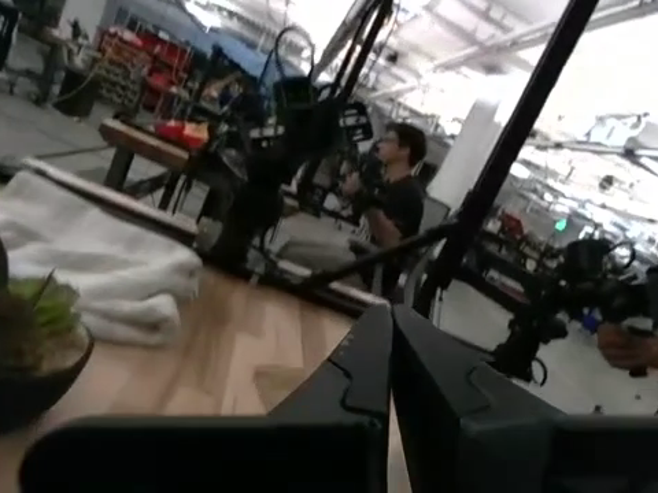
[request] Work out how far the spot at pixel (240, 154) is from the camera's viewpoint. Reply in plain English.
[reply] About 68.6 cm.
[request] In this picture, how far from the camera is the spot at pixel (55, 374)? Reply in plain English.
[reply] Depth: 29.4 cm.
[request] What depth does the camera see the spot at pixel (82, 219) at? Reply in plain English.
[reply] Looks like 59.5 cm.
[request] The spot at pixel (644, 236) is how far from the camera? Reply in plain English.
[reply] Somewhere near 435.1 cm.
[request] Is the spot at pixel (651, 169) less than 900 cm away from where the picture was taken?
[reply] yes
